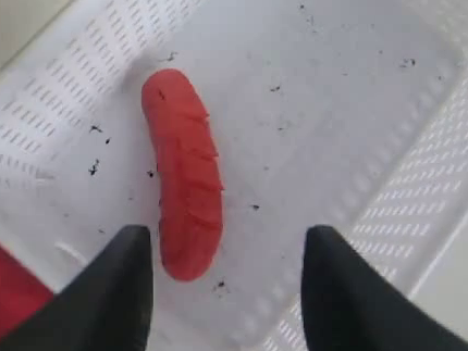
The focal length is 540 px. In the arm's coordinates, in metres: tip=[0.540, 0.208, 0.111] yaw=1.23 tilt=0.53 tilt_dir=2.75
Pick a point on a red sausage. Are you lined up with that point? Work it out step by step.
Red sausage: at (185, 171)
Where the gripper would land: (215, 239)
Error right in the image ≈ -0.014 m
Error up in the image ≈ 0.029 m
Image right, in the arm's axes = (cos(yaw), sin(yaw)) = (cos(1.23), sin(1.23)) = (0.334, 0.942)
Image up, in the arm's axes = (-sin(yaw), cos(yaw)) = (-0.942, 0.334)
Move = error right × image right + error up × image up = -0.014 × (0.334, 0.942) + 0.029 × (-0.942, 0.334) = (-0.032, -0.004) m
New position = tip + move = (0.540, 0.208) + (-0.032, -0.004) = (0.508, 0.204) m
Distance to move = √((-0.032)² + (-0.004)²) = 0.032 m
Lined up (within 0.02 m)? 0.032 ≥ 0.02, so no
